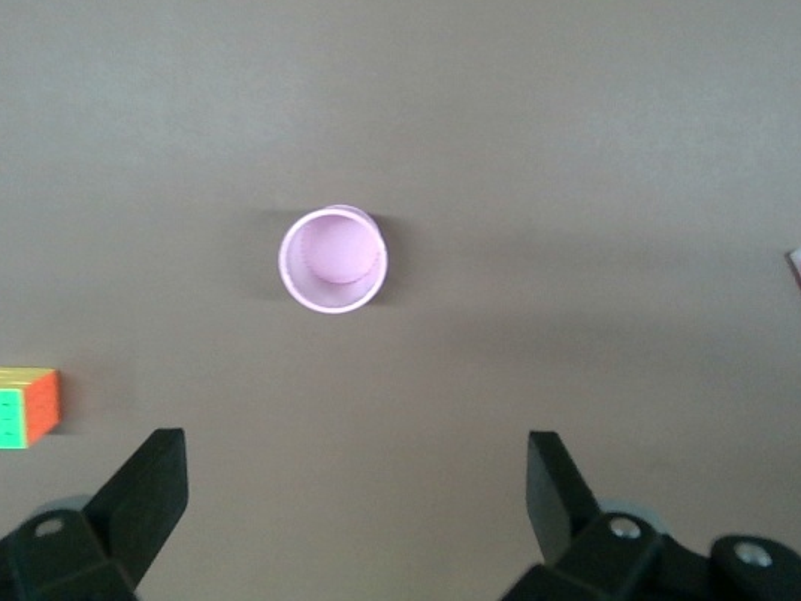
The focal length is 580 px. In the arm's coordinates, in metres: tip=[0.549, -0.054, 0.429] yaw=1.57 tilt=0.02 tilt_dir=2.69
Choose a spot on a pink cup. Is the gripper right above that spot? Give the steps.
Pink cup: at (332, 260)
Spot straight below the gripper: (380, 281)
Offset right in the picture ≈ -0.047 m
Offset up in the picture ≈ 0.024 m
Picture right, in the arm's axes = (cos(yaw), sin(yaw)) = (cos(1.57), sin(1.57)) = (0.001, 1.000)
Picture up, in the arm's axes = (-sin(yaw), cos(yaw)) = (-1.000, 0.001)
Move = offset right × picture right + offset up × picture up = -0.047 × (0.001, 1.000) + 0.024 × (-1.000, 0.001) = (-0.024, -0.047) m
Target = tip + move = (0.549, -0.054) + (-0.024, -0.047) = (0.525, -0.101) m
Distance to move = √((-0.024)² + (-0.047)²) = 0.053 m
Lined up (within 0.02 m)? 0.053 ≥ 0.02, so no
